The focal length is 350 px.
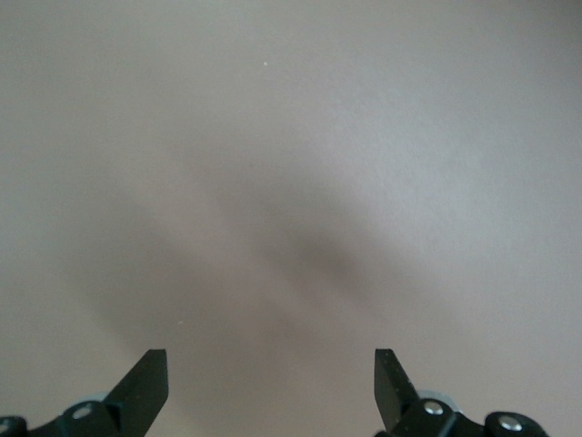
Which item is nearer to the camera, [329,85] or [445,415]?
[445,415]

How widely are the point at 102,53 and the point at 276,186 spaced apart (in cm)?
22.9

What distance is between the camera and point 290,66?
322 mm

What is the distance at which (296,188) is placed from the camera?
1.102ft

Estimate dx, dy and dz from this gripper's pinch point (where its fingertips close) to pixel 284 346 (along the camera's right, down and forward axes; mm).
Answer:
(0, 65, 196)

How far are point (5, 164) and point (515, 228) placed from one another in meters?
0.535

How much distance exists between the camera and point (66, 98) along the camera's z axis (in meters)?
0.374

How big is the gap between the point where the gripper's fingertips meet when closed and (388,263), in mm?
192

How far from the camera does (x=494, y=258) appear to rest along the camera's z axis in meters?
0.307

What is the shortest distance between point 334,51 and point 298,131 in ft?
0.250

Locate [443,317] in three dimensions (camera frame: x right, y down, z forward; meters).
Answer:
(0.138, 0.087, 0.323)

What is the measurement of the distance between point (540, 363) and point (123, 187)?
0.438 metres

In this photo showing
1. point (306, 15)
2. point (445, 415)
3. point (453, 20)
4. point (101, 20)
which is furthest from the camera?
point (101, 20)

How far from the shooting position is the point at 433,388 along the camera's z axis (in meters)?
0.333

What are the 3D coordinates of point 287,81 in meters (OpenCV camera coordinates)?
(-0.006, -0.130, 0.324)

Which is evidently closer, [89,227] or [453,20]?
[453,20]

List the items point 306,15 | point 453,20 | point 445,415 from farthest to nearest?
point 306,15 → point 453,20 → point 445,415

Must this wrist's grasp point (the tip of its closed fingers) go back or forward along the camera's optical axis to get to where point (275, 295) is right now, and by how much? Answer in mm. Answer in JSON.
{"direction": "forward", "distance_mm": 191}

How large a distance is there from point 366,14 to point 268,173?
0.163 meters

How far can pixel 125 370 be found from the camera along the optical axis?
1.316 ft

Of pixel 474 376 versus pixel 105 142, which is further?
pixel 105 142

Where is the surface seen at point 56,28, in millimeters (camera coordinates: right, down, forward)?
(-248, -202, 366)

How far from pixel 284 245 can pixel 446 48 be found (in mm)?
224

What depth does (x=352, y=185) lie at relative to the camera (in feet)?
1.063

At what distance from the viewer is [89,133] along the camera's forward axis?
1.228ft

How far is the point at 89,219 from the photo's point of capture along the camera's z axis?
0.388m

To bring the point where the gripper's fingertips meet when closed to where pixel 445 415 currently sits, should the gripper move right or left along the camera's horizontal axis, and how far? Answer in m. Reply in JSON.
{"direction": "right", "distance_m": 0.054}
